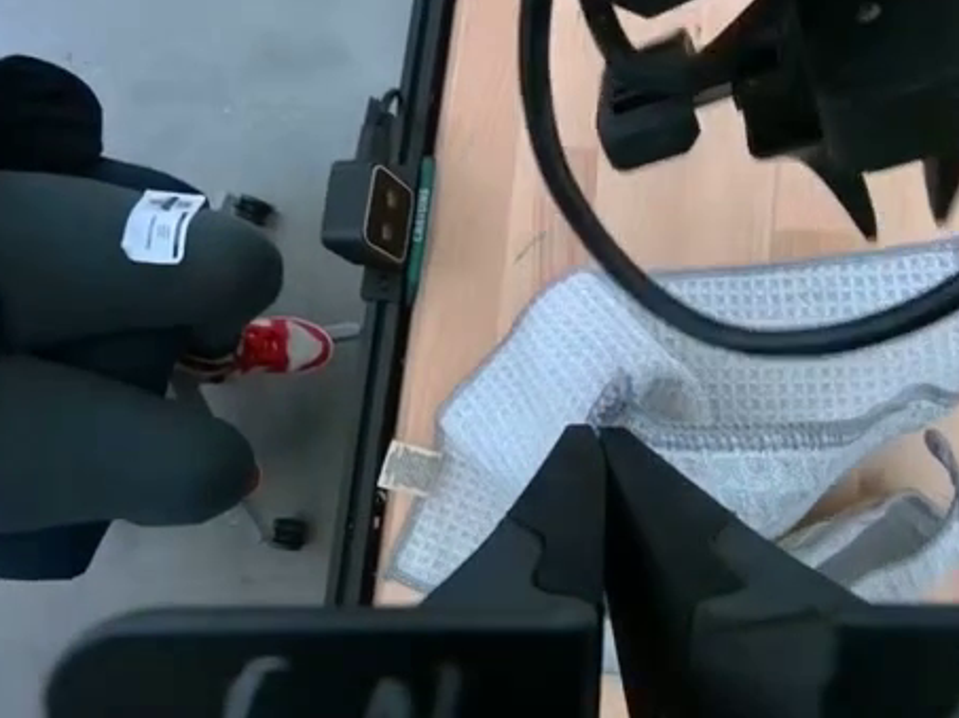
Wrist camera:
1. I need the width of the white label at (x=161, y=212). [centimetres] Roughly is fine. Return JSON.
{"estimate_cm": 7}
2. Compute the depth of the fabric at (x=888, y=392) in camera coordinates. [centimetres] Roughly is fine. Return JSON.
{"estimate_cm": 32}
